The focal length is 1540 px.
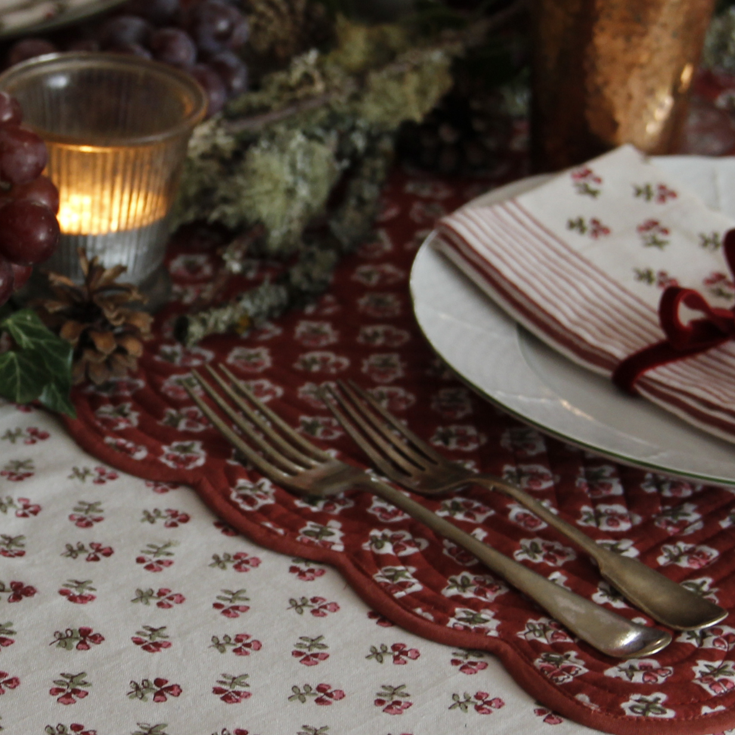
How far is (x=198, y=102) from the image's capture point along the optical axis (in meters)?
0.78

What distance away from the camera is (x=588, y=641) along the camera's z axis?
1.98 ft

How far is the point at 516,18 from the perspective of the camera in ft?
3.38

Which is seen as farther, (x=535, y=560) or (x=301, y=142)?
(x=301, y=142)

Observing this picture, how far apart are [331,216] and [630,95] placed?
188 mm

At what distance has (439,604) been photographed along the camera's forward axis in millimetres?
628

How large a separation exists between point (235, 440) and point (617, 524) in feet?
0.59

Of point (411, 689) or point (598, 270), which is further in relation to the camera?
point (598, 270)

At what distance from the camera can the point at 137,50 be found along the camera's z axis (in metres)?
0.90

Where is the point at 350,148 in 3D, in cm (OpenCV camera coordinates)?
(-1, -13, 90)

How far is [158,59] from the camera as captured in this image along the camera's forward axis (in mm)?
871

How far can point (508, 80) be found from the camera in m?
1.01

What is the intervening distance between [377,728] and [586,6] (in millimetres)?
460

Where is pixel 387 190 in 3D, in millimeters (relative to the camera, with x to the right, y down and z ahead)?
(13, -110, 959)

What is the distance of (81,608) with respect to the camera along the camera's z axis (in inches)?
24.6

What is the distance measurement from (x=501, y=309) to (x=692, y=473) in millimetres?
151

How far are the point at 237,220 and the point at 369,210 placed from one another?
80 mm

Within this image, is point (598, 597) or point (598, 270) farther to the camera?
point (598, 270)

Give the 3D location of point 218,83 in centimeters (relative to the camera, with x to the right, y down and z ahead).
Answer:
(-9, -16, 89)

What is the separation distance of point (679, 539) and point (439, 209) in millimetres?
330

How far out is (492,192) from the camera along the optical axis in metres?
0.84
